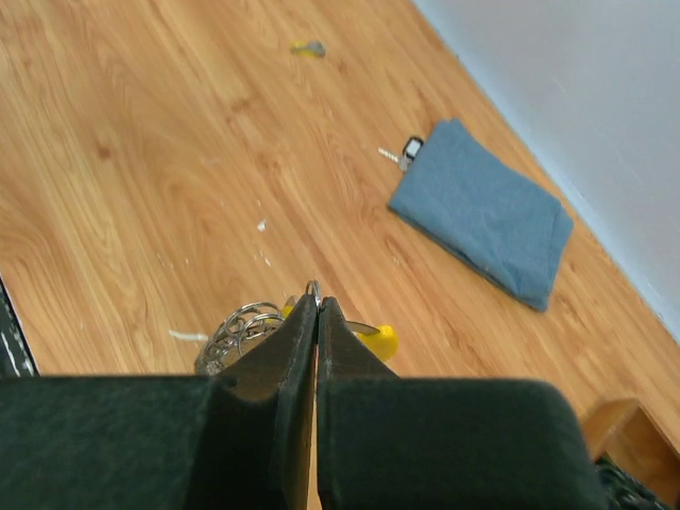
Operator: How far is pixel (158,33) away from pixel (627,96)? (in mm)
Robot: around 630 mm
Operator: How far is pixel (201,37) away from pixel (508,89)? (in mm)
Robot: around 495 mm
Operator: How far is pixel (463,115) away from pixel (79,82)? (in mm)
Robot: around 530 mm
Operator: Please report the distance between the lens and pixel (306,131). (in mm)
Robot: around 526 mm
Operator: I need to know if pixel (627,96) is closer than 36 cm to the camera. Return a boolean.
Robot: false
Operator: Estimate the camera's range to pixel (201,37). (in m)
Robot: around 0.53 m
